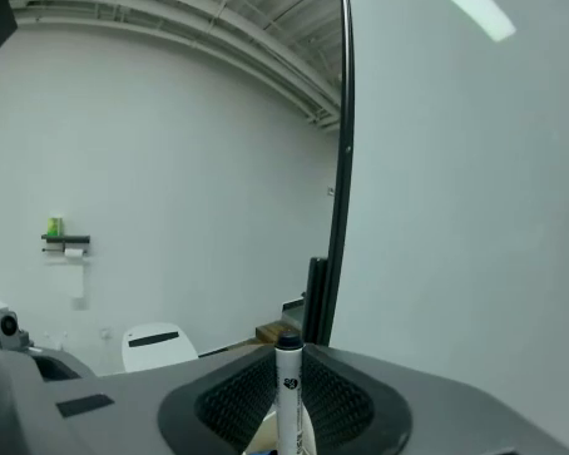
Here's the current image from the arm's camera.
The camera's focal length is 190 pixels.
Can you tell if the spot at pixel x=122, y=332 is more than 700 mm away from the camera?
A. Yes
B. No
A

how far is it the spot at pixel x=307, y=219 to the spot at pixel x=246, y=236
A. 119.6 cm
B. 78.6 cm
B

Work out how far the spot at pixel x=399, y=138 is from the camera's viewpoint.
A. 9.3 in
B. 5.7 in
B

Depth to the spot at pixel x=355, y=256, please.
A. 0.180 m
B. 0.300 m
A

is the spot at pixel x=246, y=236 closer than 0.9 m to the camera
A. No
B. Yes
A

